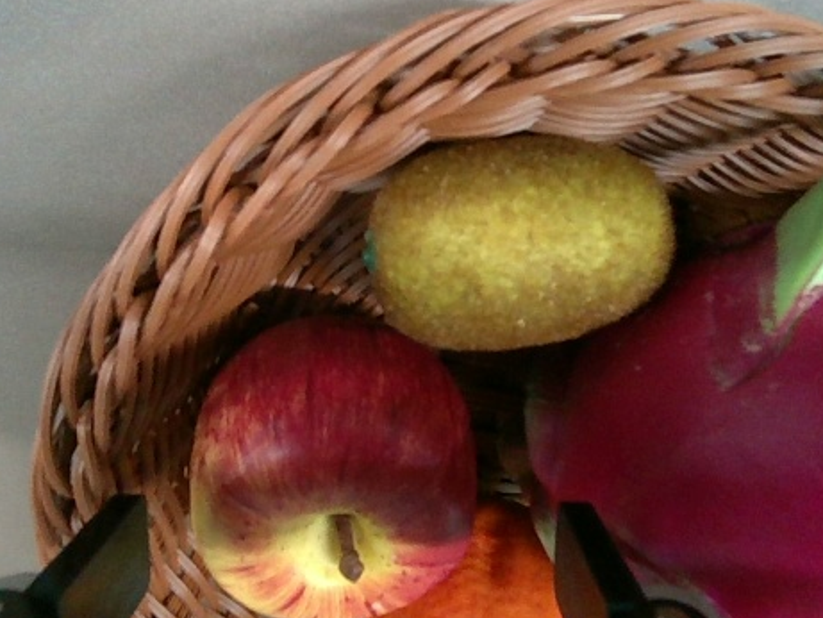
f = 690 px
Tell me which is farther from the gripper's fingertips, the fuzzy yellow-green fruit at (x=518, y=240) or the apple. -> the fuzzy yellow-green fruit
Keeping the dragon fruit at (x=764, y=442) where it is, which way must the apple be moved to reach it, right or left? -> right
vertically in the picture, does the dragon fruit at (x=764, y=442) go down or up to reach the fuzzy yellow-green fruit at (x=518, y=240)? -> up
